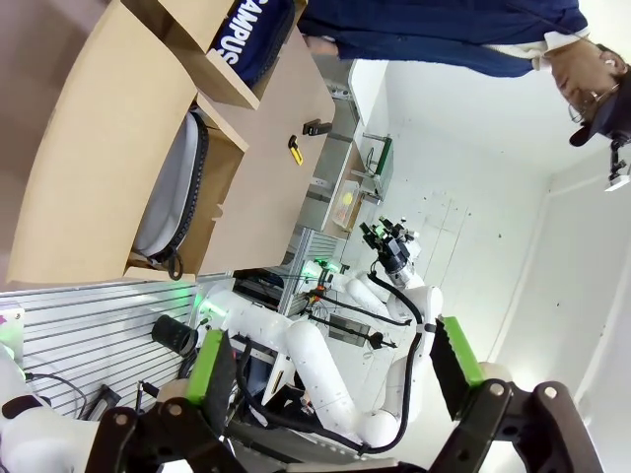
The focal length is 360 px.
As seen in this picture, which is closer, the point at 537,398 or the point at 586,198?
the point at 537,398

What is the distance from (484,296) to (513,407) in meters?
3.85

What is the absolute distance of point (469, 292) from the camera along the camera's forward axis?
3.52 meters

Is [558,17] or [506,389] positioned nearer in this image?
[506,389]

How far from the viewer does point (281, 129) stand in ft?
2.81

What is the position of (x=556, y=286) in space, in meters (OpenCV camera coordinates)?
(2.112, 0.389, 2.629)

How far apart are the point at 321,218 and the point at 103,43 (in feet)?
6.36

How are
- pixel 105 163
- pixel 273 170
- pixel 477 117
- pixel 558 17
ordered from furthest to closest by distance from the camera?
1. pixel 477 117
2. pixel 273 170
3. pixel 558 17
4. pixel 105 163

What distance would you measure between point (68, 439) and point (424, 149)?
12.930 feet

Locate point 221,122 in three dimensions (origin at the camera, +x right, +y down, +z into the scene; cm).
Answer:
(-13.2, -16.7, 47.1)

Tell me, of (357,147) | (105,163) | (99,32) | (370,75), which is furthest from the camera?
(357,147)

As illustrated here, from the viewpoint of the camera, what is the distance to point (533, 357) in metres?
2.52

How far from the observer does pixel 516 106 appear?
2626 mm

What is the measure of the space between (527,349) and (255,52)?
10.446 feet

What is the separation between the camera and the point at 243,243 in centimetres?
88.5

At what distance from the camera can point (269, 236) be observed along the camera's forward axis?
1042 millimetres

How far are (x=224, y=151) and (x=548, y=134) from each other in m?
3.31

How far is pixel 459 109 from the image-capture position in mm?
3067

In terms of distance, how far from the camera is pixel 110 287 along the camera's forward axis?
0.67 meters

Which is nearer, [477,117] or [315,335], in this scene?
[315,335]

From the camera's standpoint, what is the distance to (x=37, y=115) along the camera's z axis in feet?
0.90

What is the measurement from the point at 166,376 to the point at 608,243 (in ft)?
9.43

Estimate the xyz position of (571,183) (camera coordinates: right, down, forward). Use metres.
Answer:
(2.573, -0.585, 2.925)
